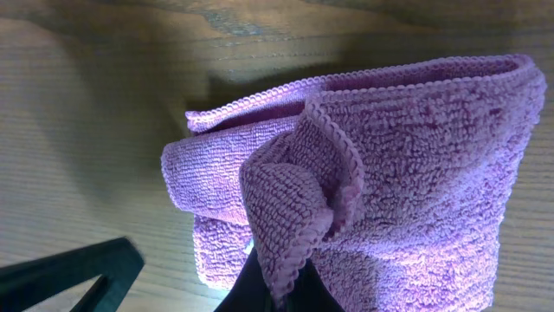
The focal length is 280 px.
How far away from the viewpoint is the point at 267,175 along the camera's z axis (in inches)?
3.38

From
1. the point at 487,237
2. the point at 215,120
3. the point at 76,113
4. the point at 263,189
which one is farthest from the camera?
the point at 76,113

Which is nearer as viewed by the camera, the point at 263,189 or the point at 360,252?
the point at 263,189

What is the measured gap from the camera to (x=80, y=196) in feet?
0.639

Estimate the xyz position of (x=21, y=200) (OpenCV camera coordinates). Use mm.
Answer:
(-188, 34, 207)

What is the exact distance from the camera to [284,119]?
0.128m

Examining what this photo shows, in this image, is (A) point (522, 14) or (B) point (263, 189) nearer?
(B) point (263, 189)

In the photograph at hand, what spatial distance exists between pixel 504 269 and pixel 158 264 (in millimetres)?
216

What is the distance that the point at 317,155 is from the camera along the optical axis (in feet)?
0.297

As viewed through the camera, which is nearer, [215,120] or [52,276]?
[52,276]

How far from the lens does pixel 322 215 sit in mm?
72

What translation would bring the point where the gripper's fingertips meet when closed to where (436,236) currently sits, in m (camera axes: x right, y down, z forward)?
(0.059, -0.005, 0.006)

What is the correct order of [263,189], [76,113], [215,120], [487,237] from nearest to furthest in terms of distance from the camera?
[263,189] < [487,237] < [215,120] < [76,113]

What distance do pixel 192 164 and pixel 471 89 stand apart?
11.5cm

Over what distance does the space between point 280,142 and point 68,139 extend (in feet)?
0.523

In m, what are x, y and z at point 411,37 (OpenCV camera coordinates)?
(0.064, -0.054, 0.129)

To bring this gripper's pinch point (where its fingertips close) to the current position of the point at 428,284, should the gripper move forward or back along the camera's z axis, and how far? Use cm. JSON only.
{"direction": "forward", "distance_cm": 2.1}

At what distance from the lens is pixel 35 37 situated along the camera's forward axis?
6.47 inches

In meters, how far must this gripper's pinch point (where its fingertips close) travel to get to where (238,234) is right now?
0.058

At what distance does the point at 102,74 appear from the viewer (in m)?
0.164

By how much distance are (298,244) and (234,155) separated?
7.2cm

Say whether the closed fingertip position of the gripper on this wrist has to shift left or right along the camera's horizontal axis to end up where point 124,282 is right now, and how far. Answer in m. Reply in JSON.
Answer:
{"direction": "left", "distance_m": 0.068}

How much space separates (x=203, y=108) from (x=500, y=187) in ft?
0.454

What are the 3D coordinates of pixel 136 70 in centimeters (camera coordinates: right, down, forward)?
(-7.9, -4.8, 15.9)

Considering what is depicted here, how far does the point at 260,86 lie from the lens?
14.9cm

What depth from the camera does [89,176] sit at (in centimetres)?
18.8
